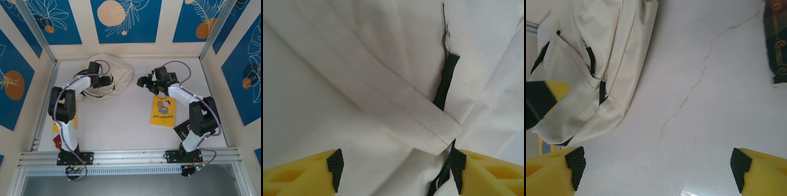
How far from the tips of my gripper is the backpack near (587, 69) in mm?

The separation between the fingertips and the backpack near (587, 69) measures 264 millimeters.

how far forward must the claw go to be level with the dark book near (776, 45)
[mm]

In the pointing direction, the distance still to close between the jaws and the dark book near (776, 45) is 72 millimeters.

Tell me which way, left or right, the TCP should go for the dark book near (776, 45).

Measured against the claw, the dark book near (776, 45) lies right.

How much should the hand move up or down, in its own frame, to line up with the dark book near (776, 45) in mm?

The end-effector-frame vertical offset from the gripper line to the dark book near (776, 45) comes out to 52 millimeters up.

